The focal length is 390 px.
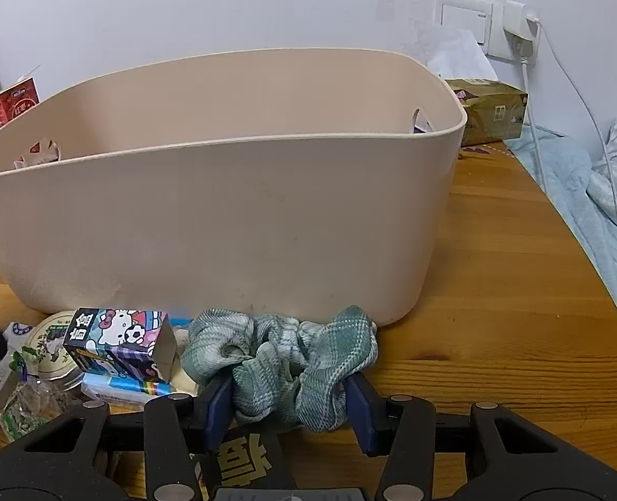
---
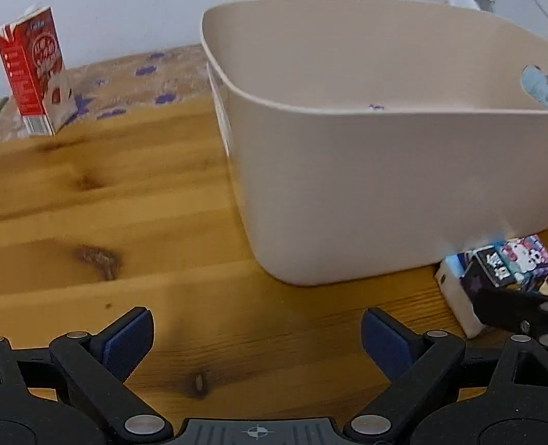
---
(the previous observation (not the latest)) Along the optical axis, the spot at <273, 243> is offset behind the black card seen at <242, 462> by 1.8in.
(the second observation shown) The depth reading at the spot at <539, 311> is 4.6in.
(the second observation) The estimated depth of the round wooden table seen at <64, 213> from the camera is 10.4in.
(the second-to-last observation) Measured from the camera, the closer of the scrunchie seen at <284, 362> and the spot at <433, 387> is the scrunchie seen at <284, 362>.
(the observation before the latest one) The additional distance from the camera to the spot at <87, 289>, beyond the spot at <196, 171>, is 2.1in.
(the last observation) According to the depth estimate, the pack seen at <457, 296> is 7.5in from the camera.
